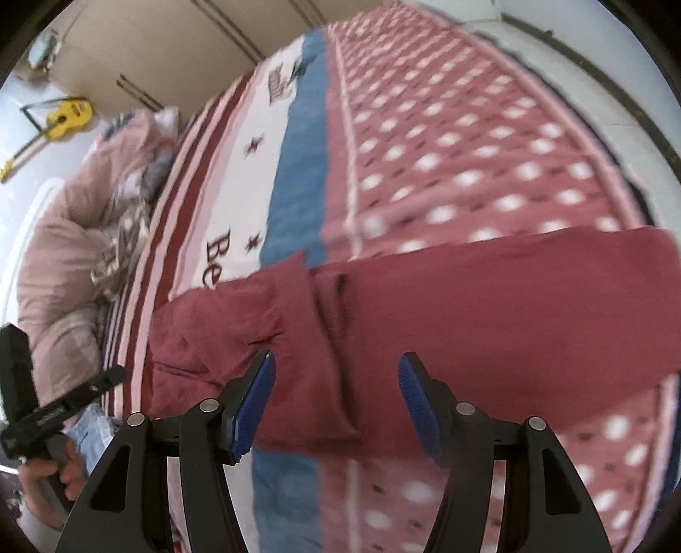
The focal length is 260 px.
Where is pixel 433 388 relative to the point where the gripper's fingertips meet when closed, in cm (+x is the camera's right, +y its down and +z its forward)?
(3.4, -0.2, -4.6)

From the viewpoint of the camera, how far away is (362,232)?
0.742 ft

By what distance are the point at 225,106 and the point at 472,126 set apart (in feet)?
2.455

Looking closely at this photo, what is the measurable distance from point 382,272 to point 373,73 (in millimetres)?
365

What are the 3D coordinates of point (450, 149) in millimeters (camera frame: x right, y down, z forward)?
(110, -133, 206)

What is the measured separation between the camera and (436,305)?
16.7cm

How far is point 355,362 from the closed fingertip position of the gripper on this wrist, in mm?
55

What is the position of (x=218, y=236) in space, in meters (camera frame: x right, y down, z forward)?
(-0.166, -0.077, 0.345)

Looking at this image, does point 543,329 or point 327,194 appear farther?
point 327,194

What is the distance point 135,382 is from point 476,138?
62.6 centimetres

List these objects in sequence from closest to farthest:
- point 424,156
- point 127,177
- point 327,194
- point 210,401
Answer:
point 210,401, point 424,156, point 327,194, point 127,177

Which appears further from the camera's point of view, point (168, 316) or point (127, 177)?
point (127, 177)

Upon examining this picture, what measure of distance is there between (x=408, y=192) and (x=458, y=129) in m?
0.100

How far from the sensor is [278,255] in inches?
10.49

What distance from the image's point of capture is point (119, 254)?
1.770 ft

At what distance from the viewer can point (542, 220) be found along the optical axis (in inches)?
5.85

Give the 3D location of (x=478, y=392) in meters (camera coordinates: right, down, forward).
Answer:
(0.088, 0.063, 0.135)

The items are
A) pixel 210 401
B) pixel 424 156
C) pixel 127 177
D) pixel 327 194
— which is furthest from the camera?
pixel 127 177

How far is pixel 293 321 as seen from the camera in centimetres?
19.9

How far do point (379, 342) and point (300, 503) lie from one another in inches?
6.21

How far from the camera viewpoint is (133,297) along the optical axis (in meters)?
0.495

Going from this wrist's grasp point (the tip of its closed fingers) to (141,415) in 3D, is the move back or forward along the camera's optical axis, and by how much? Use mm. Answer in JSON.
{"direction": "back", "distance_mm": 68}

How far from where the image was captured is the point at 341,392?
17.3 centimetres

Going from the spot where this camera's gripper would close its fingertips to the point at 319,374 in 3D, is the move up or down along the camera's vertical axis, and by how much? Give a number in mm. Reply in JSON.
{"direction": "down", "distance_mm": 22}

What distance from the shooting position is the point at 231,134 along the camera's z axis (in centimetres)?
47.5

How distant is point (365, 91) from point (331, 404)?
0.403 metres
